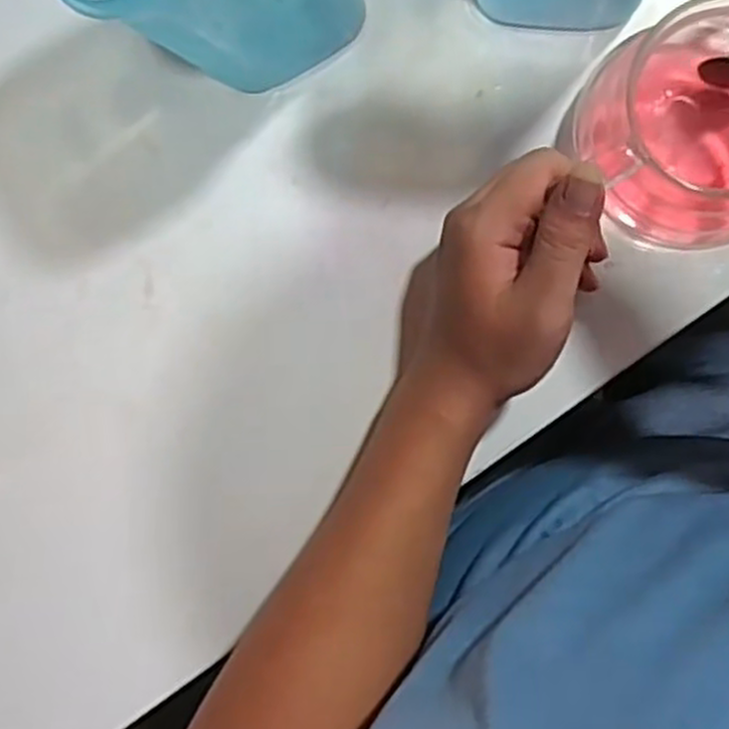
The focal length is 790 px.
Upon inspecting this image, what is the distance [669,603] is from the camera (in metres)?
0.283

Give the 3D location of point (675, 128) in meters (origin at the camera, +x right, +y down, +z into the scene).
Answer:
(0.149, -0.113, 0.359)

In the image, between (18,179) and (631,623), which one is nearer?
(631,623)

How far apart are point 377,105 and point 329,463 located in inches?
7.20

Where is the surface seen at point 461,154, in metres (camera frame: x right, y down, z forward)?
(0.049, -0.106, 0.387)

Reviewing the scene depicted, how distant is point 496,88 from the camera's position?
381 millimetres

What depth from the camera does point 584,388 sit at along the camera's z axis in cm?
39.0

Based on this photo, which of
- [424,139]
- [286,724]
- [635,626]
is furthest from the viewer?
[424,139]

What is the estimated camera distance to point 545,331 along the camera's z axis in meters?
0.313

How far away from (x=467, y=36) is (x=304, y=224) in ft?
0.415

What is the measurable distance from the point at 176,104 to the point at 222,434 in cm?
17.4

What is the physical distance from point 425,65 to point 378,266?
10.5 cm

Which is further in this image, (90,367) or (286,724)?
(90,367)

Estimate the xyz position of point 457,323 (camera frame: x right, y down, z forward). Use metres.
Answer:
(0.041, -0.018, 0.339)

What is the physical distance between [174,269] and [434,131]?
0.153 m

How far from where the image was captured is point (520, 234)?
0.319 meters

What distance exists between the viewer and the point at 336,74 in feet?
1.294

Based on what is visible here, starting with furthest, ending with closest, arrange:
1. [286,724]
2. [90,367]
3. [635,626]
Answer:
[90,367]
[286,724]
[635,626]

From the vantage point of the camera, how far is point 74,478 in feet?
1.495

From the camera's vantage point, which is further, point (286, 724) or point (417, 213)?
point (417, 213)

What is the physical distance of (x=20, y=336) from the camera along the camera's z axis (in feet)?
1.437

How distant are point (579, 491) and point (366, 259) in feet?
0.515

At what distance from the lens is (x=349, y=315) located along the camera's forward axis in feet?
1.330
